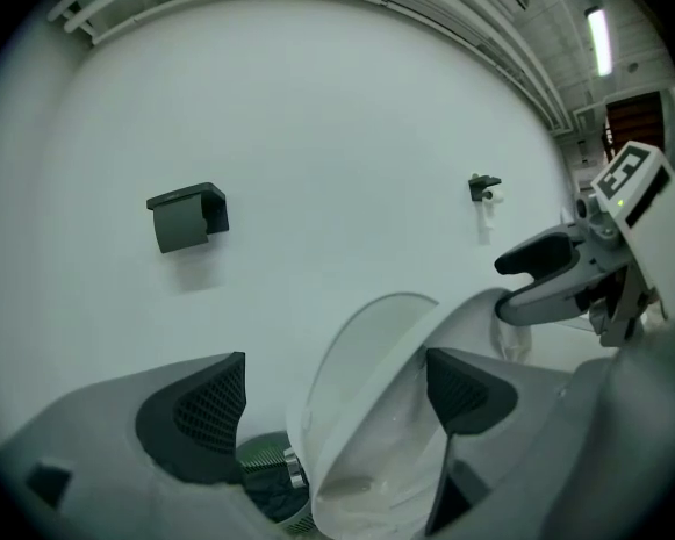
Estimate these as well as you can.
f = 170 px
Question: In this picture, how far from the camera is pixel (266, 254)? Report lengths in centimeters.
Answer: That's 45.9 cm.

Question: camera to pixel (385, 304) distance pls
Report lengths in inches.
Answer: Somewhere near 8.9 in.

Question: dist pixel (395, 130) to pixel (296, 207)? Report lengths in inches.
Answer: Best guess: 18.8 in.

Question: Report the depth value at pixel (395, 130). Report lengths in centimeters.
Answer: Somewhere near 53.2 cm.

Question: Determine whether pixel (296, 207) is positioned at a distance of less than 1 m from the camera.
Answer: Yes

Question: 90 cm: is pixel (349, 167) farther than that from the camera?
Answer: No

